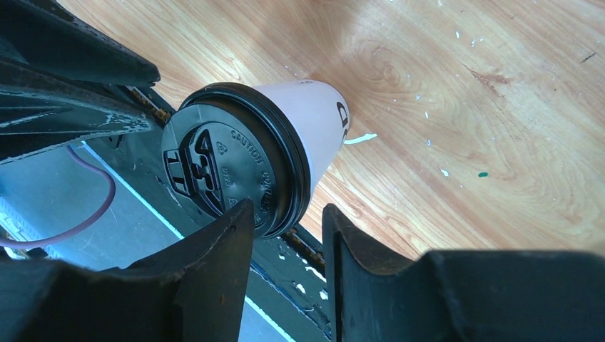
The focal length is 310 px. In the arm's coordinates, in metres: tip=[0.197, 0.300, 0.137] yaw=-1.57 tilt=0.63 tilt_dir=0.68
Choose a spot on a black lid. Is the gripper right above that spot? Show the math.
Black lid: pixel (232, 145)
Going straight down, the gripper lands at: (287, 206)
Gap right in the picture: about -0.027 m
Gap up in the picture: about 0.028 m
Picture right, in the arm's axes = (cos(yaw), sin(yaw)) = (cos(-1.57), sin(-1.57)) = (0.001, -1.000)
Picture up, in the arm's axes = (-sin(yaw), cos(yaw)) = (1.000, 0.001)
Move = gap right * picture right + gap up * picture up = -0.027 * (0.001, -1.000) + 0.028 * (1.000, 0.001) = (0.028, 0.027) m
New position = tip + move = (0.197, 0.300) + (0.028, 0.027) = (0.225, 0.327) m
Distance to move = sqrt(0.028^2 + 0.027^2) = 0.039 m
Lined up (within 0.02 m)? 0.039 >= 0.02, so no
